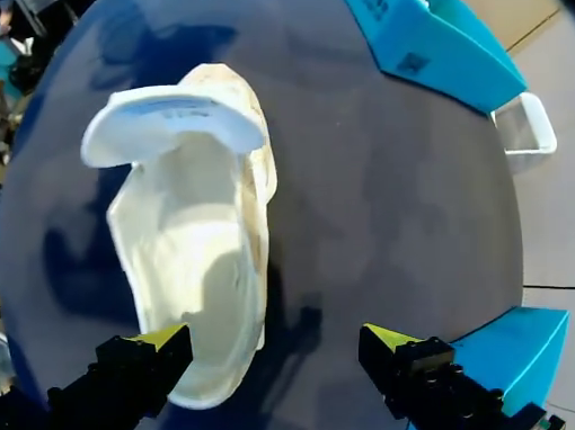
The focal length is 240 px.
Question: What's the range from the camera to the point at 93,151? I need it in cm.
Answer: 7.1 centimeters

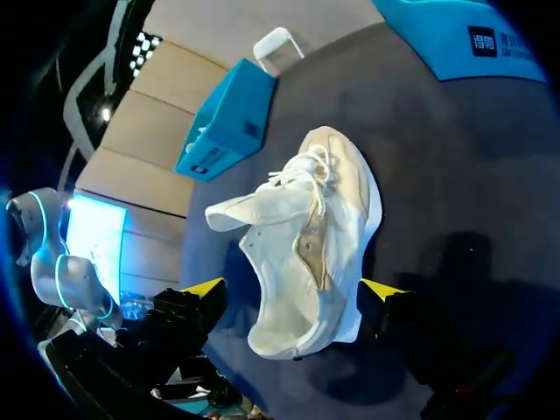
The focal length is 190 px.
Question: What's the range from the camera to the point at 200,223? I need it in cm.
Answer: 62.1 centimeters

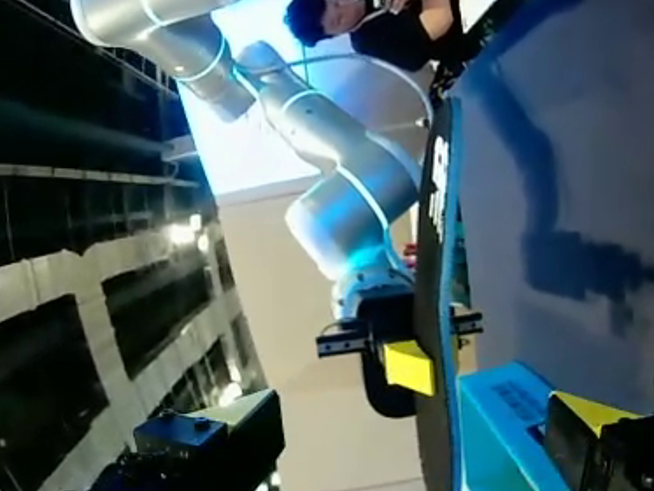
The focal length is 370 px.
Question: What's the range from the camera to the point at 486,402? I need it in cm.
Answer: 53.8 centimeters

